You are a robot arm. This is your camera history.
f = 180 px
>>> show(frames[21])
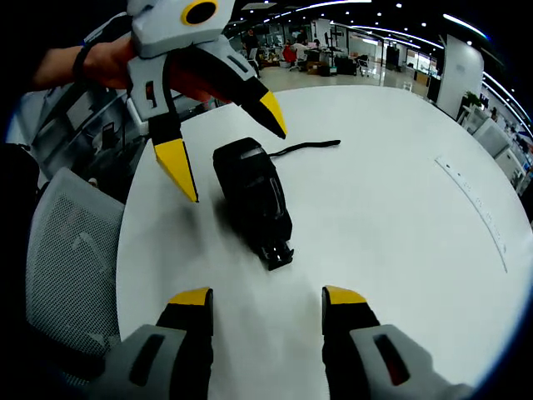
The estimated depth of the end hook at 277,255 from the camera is 14.9 cm.
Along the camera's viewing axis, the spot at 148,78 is 7.7 cm out.
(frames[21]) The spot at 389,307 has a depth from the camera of 11.2 cm.
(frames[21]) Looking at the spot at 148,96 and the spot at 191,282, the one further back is the spot at 191,282.
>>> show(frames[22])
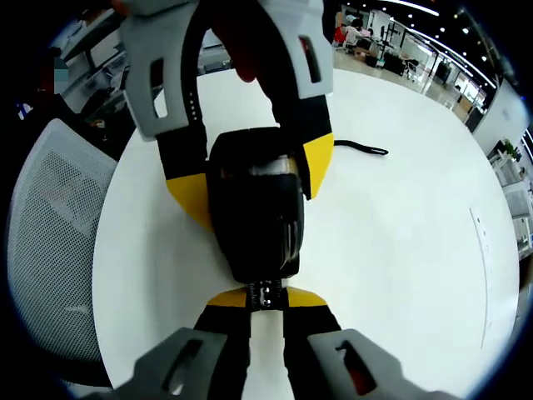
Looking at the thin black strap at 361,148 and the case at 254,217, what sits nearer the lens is the case.
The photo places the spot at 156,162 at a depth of 18.5 cm.
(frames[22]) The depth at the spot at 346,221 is 14.7 cm.
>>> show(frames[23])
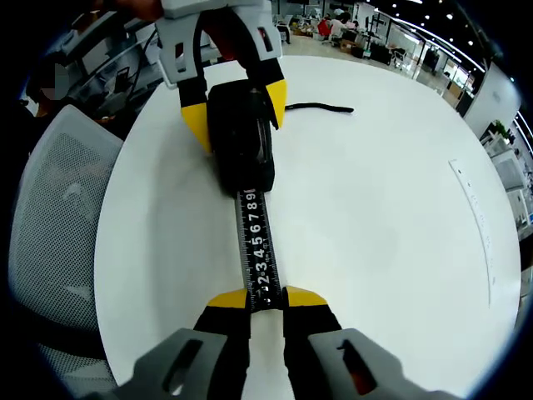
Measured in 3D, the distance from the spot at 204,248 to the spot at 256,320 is 7.2 cm.
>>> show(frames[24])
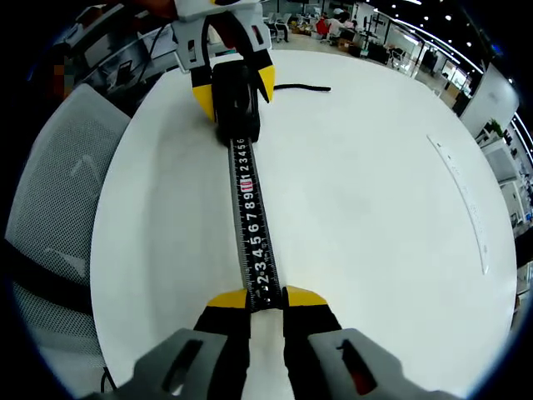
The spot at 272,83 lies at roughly 17.0 cm from the camera.
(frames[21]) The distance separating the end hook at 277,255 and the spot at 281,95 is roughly 46.2 cm.
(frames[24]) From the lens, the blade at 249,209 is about 14.3 cm away.
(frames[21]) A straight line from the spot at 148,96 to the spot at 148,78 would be 1.5 cm long.
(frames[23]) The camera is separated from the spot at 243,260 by 12.1 cm.
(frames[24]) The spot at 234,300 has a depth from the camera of 8.6 cm.
